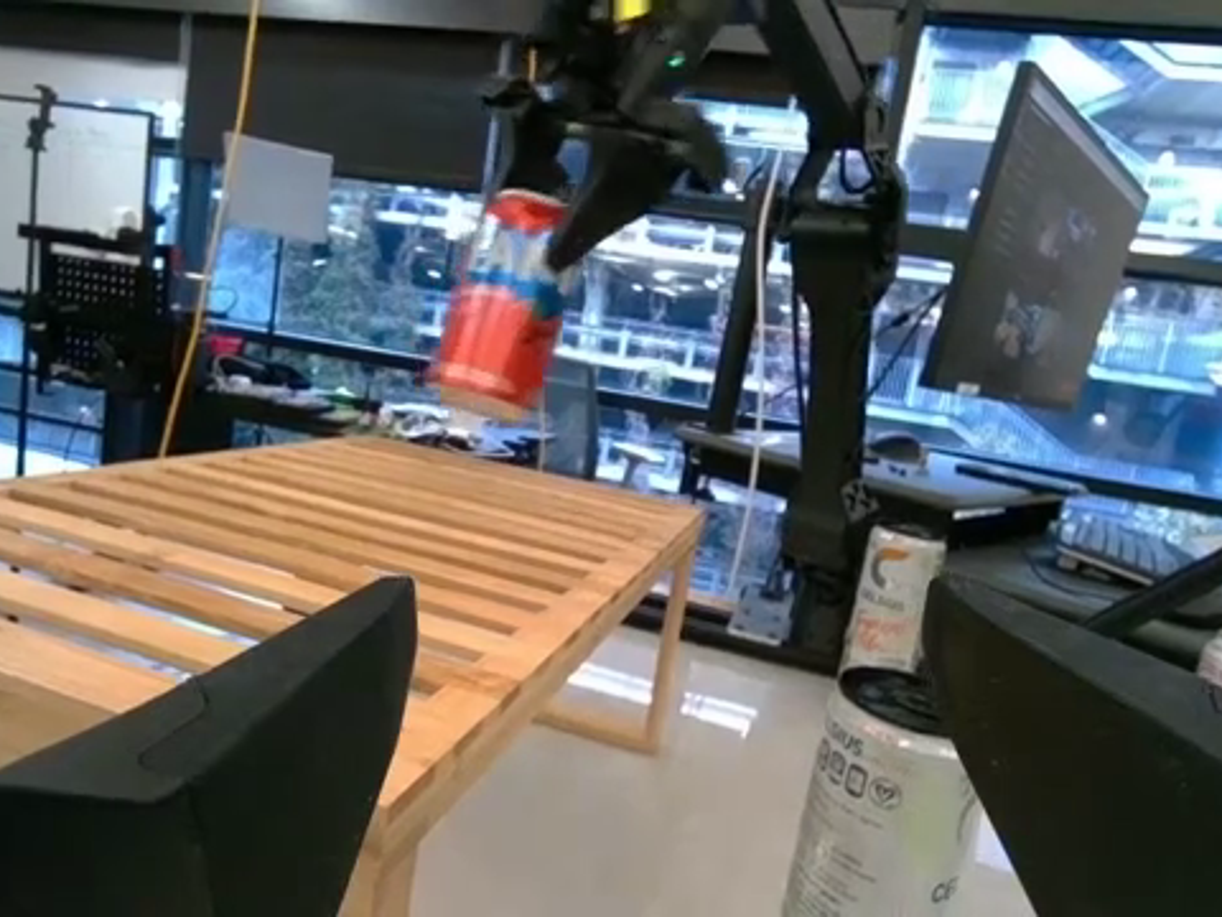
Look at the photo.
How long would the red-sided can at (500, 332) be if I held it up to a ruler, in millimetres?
Approx. 123 mm
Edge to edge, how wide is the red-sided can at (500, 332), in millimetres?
Approx. 59 mm
